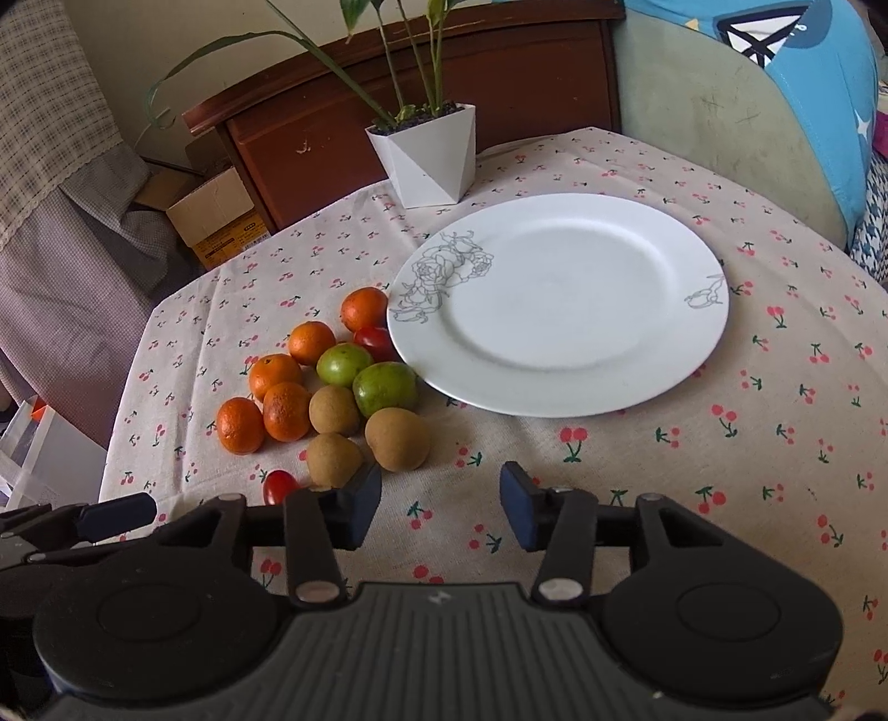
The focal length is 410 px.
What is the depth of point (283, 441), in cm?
21.3
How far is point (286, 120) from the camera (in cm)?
34.0
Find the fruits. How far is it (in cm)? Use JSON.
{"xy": [333, 389], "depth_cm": 20.5}
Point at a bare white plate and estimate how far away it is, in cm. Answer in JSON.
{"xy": [561, 303], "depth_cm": 23.3}
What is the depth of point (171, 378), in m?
0.292
